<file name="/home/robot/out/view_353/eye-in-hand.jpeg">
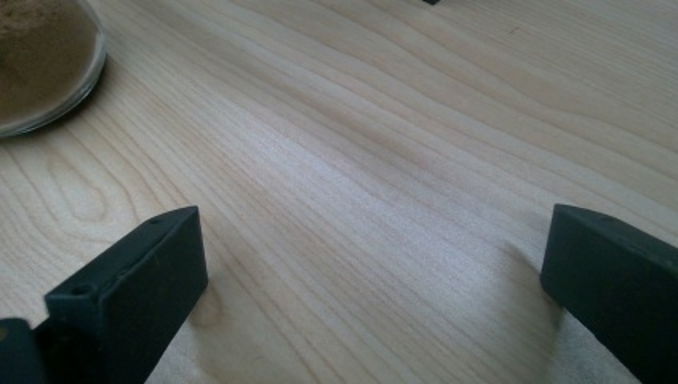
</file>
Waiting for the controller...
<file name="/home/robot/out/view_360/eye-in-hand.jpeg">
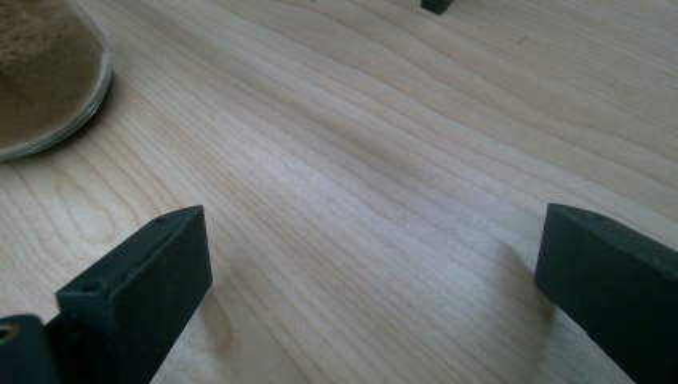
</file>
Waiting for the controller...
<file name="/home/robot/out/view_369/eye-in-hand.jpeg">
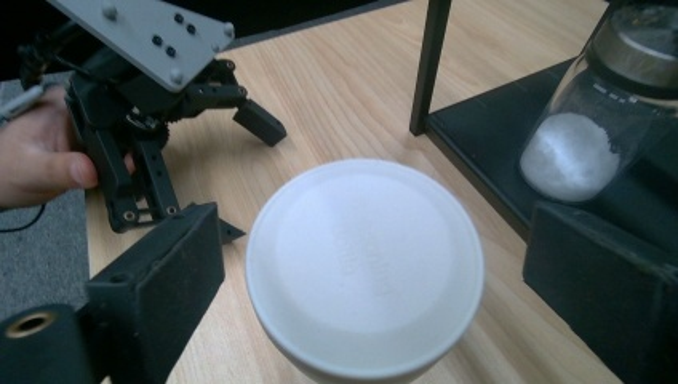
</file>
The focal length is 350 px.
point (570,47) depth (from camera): 0.354 metres
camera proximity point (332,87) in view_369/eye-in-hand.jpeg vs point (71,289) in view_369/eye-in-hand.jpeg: Point (332,87) in view_369/eye-in-hand.jpeg
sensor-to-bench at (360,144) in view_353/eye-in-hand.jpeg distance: 0.094 metres
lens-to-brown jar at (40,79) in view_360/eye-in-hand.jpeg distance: 0.077 metres
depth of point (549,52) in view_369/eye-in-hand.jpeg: 0.349 metres
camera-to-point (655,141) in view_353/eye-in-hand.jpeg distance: 0.096 metres
